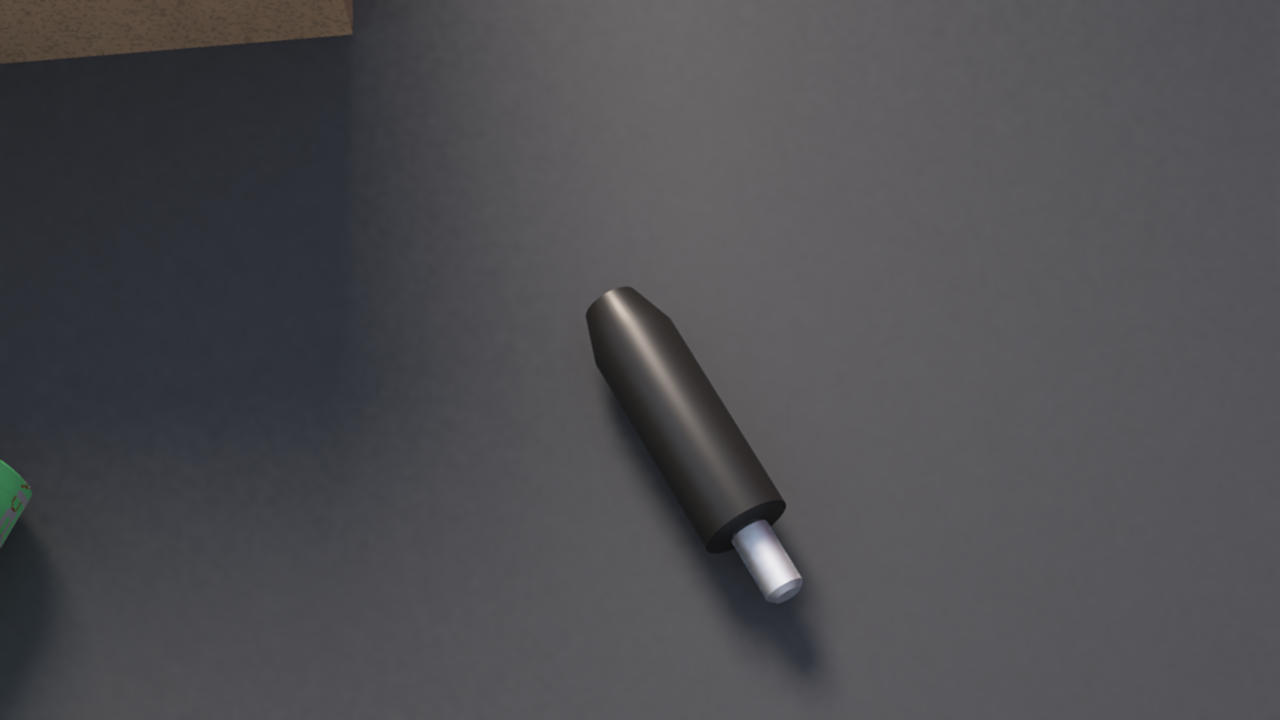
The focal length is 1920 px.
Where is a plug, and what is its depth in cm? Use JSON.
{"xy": [691, 436], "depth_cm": 25.8}
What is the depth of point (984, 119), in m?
0.292
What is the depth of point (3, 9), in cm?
29.2
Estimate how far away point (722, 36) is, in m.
0.301
